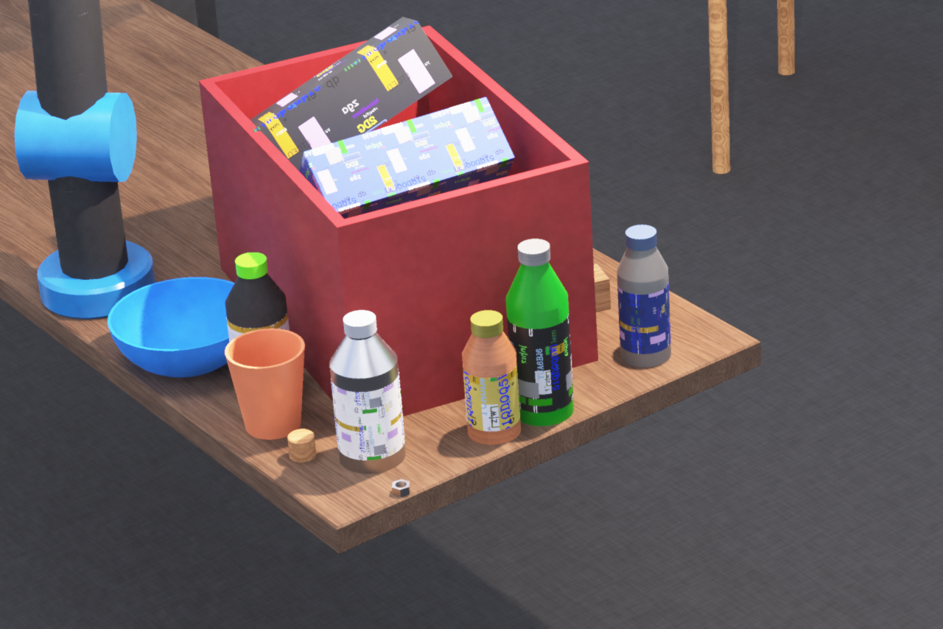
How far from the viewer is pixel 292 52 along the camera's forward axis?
5206mm

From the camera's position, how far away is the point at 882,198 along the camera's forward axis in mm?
4581

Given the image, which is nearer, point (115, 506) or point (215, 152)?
point (215, 152)

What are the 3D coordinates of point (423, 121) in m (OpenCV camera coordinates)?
(-0.047, -0.189, 2.898)

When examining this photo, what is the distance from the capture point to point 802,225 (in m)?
4.519

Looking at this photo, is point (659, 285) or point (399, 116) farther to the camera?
point (399, 116)

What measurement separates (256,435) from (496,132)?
0.378 metres

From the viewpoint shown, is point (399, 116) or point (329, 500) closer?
point (329, 500)

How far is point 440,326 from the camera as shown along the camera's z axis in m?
2.845

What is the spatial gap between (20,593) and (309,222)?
1135 millimetres

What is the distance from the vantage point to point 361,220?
9.050 feet

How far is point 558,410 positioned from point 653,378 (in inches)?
4.75

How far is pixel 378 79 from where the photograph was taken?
2.960m

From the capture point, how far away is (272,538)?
3.854 m

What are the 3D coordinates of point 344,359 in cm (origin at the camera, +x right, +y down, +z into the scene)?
(-11.7, 4.1, 274.1)

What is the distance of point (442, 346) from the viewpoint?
2856mm

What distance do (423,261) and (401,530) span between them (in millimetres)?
1098
